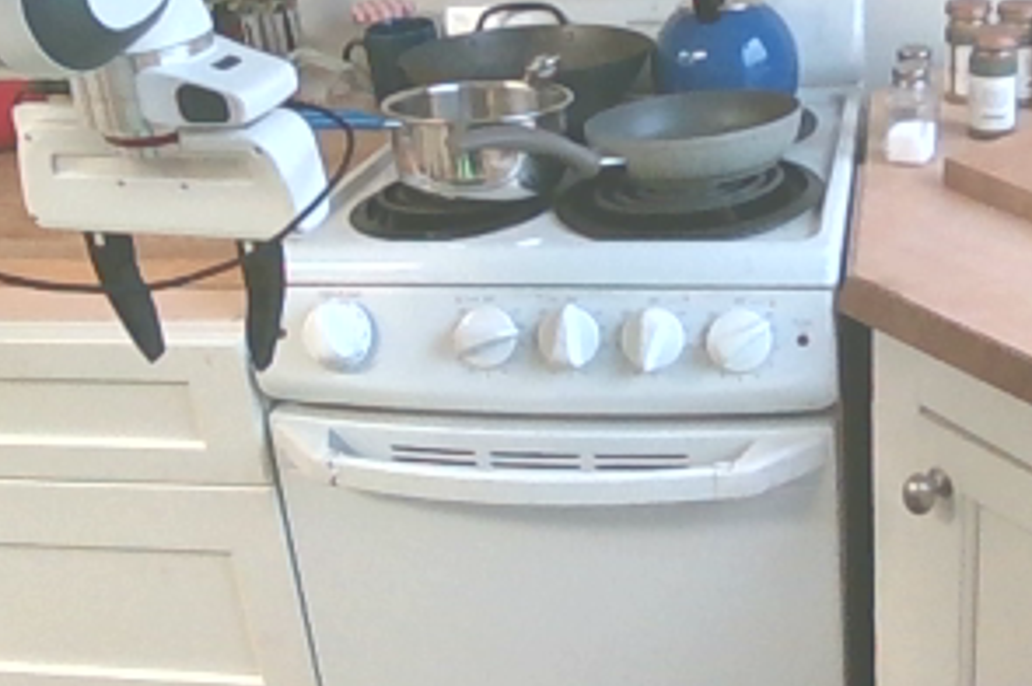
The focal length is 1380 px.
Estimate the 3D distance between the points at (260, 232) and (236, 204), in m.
0.022
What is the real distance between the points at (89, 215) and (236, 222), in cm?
10.8
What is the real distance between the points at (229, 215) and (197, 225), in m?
0.026
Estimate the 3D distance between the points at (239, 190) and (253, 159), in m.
0.028
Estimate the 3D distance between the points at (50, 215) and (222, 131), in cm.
16.1
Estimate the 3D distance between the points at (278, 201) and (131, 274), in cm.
14.3
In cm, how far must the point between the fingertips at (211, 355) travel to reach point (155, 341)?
4.1
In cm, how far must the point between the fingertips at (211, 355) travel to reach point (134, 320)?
5.4
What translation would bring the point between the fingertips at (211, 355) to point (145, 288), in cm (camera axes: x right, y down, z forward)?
-4.1, -4.4, -0.7
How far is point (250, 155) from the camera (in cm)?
81.3
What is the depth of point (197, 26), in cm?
81.2
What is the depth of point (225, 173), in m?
0.831
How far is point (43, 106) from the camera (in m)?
0.866
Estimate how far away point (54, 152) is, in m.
0.863
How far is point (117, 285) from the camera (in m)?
0.899
